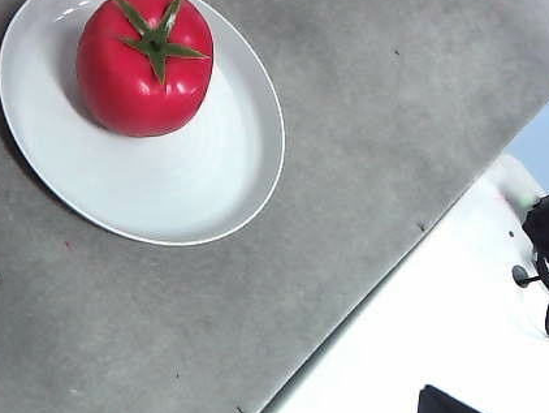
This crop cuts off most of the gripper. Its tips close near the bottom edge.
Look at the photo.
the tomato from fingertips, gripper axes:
30 millimeters to the left / 67 millimeters up / 224 millimeters forward.
